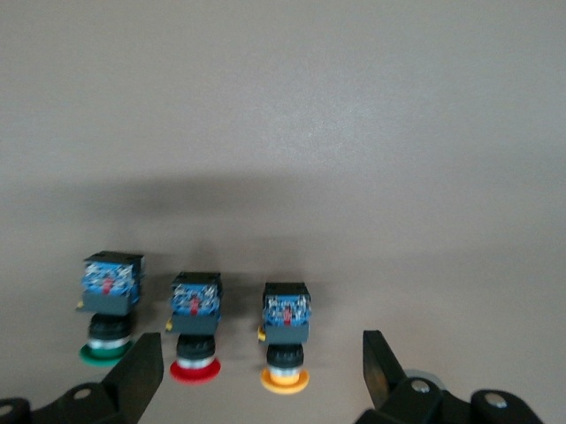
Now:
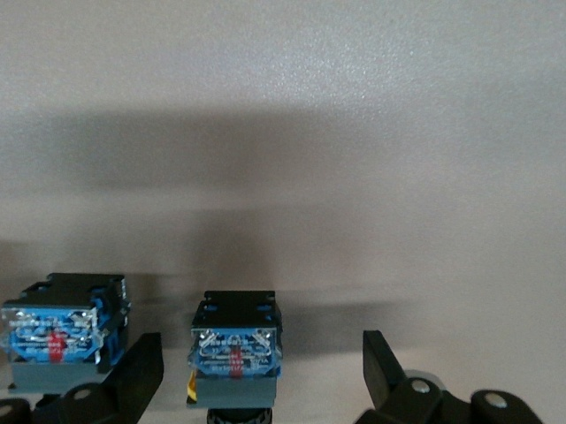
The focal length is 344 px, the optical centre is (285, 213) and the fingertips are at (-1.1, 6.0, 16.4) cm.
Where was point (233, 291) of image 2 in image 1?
[281, 281]
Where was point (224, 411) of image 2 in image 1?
[277, 346]
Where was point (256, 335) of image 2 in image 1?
[298, 300]
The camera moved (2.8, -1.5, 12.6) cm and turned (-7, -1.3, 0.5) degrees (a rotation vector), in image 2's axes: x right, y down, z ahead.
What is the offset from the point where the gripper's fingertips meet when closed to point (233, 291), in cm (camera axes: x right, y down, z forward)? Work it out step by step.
Same point in image 1: (281, 281)
Lens distortion: small
Without the rotation = (281, 281) rotated by (7, 1.3, -0.5) degrees = (289, 238)
Shift in x = 289 - 233 = 56 px
Pixels from centre = 289 - 285 = 4 px
Depth = (focal length * move right - pixels from centre * move ahead) / shift = (344 * 2.8 - 4 * 12.6) / 56 = (963.2 - 50.4) / 56 = 912.8 / 56 = 16.3 cm
Right of the camera = (x - centre x) * depth / focal length = (233 - 285) * 16.3 / 344 = -2.5 cm
Down from the camera = (y - centre y) * depth / focal length = (291 - 213) * 16.3 / 344 = 3.7 cm
From the fingertips = (right, down, depth) - fingertips = (-2.5, 3.7, 16.3) - (-1.1, 6.0, 16.4) = (-1.4, -2.3, -0.1) cm
Between the fingers? no
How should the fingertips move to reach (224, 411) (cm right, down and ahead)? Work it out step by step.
Same point in image 1: (277, 346)
Lens distortion: small
Without the rotation = (277, 346) rotated by (7, 1.3, -0.5) degrees = (286, 300)
Shift in y = 300 - 411 = -111 px
Pixels from centre = 300 - 213 = 87 px
Depth = (focal length * move down - pixels from centre * move ahead) / shift = (344 * (-1.5) - 87 * 12.6) / (-111) = (-516 - 1096.2) / (-111) = -1612.2 / (-111) = 14.5 cm
Right of the camera = (x - centre x) * depth / focal length = (224 - 285) * 14.5 / 344 = -2.6 cm
Down from the camera = (y - centre y) * depth / focal length = (411 - 213) * 14.5 / 344 = 8.3 cm
From the fingertips = (right, down, depth) - fingertips = (-2.6, 8.3, 14.5) - (-1.1, 6.0, 16.4) = (-1.5, 2.3, -1.9) cm
Between the fingers? no
